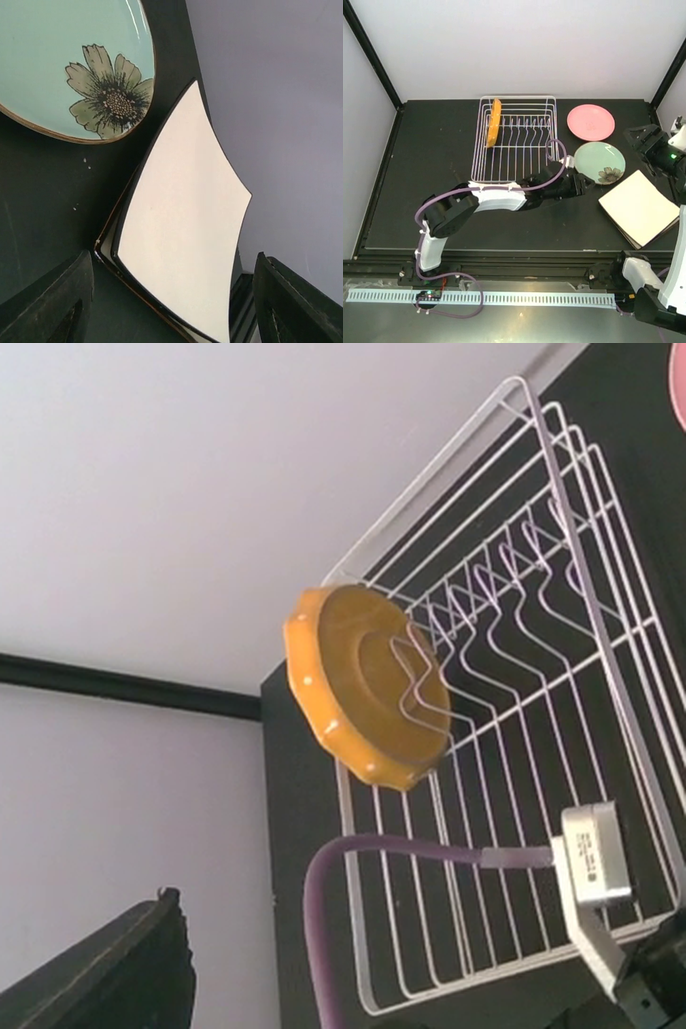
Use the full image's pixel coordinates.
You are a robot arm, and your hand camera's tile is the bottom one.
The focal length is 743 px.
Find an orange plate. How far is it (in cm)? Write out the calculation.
Location: (364, 684)
Edges: (320, 587), (417, 780)
Span in the image = √((417 − 320)² + (780 − 587)²) = 216 px
Physical span ≈ 18.0 cm
Distance from the camera = focal length × physical span / span in the image = 743 × 18.0 / 216 = 61.9 cm
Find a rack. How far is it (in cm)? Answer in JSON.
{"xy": [592, 769], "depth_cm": 56.8}
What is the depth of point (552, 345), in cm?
66.3
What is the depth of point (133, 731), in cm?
101.3
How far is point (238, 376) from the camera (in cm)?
63.6
